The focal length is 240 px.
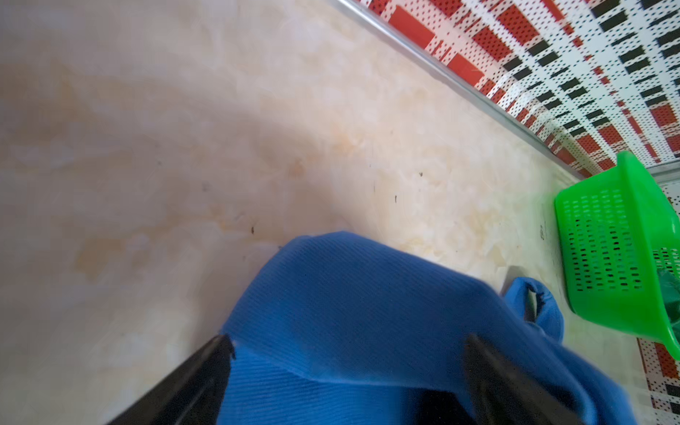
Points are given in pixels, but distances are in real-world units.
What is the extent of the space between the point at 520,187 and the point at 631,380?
41.5 cm

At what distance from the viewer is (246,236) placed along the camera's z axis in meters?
0.154

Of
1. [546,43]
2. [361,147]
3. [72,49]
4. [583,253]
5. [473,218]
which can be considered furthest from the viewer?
[583,253]

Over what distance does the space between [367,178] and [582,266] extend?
37.5 cm

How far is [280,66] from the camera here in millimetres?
193

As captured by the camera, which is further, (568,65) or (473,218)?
(568,65)

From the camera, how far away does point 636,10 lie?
0.920ft

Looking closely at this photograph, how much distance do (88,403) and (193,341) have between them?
1.60 inches

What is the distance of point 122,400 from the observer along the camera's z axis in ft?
0.371

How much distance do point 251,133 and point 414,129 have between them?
172 mm

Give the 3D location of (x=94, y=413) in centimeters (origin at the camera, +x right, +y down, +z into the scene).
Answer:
(-10.5, 8.0, 10.8)

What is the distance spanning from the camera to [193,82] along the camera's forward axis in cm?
15.7

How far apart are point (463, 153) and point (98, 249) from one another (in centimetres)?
33.8

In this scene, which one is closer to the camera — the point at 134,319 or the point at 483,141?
the point at 134,319

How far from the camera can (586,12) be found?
0.943 feet

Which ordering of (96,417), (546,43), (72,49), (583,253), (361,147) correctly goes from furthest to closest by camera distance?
(583,253)
(546,43)
(361,147)
(72,49)
(96,417)

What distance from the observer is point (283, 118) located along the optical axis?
0.185 metres

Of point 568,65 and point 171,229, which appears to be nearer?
point 171,229

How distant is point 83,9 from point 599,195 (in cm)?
57.1

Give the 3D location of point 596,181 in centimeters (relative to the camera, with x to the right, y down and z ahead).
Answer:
(38.7, -4.3, 36.0)

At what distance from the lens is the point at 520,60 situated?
0.353 metres

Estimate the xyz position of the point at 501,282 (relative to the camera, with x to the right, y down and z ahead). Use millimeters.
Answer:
(191, 77, 288)

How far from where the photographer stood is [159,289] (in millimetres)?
127
